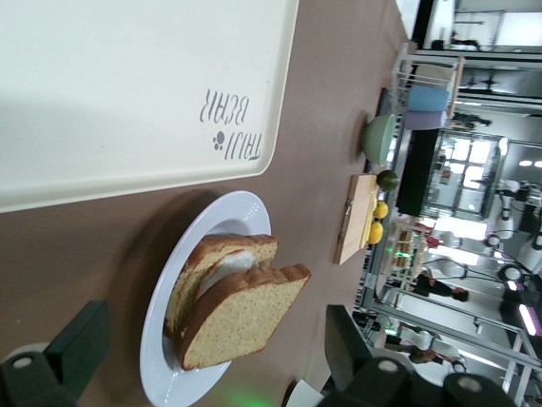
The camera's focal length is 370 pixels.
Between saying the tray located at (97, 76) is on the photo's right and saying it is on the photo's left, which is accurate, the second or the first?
The second.
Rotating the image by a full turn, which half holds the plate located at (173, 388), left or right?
Left.
